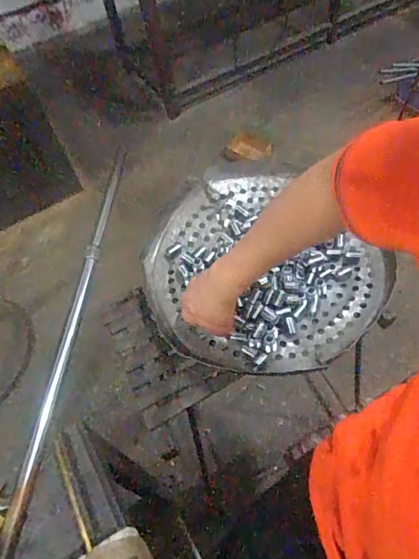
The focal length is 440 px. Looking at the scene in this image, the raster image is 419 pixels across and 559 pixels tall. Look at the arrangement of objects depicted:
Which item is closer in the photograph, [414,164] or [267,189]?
[414,164]

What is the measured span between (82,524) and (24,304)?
4.315ft

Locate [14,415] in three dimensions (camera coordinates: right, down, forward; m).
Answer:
(-0.644, 0.455, 1.566)

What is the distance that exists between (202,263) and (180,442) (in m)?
0.268

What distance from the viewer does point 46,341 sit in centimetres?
172.0

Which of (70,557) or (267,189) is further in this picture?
(267,189)

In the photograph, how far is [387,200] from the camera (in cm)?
29.5

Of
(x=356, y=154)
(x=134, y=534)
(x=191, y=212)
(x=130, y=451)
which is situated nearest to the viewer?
(x=356, y=154)

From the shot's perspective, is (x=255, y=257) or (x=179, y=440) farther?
(x=179, y=440)

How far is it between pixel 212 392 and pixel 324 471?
7.41 inches

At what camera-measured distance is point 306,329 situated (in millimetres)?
646

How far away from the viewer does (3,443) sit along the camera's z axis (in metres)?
1.497

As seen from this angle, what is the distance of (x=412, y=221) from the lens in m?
0.272

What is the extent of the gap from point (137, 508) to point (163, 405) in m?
0.129

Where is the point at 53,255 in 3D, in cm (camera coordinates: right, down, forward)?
(-59.2, -9.4, 178.8)

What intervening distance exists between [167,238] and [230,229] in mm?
106

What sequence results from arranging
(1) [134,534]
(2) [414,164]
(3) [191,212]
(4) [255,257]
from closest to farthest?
(2) [414,164], (4) [255,257], (1) [134,534], (3) [191,212]

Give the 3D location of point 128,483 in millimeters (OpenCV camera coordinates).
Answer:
(-99, 260, 579)

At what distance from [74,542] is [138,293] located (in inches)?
13.49

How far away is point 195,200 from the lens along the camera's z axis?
0.784 m

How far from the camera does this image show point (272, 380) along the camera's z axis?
2.002ft

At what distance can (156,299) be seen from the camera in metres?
0.693

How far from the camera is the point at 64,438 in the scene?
1.945ft
